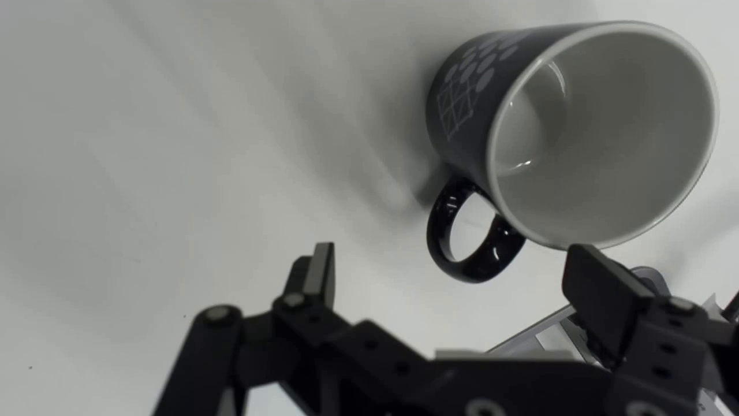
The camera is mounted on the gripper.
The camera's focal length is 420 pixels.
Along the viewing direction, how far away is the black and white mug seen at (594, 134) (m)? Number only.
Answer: 0.218
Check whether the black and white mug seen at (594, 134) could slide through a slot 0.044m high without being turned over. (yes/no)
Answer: no
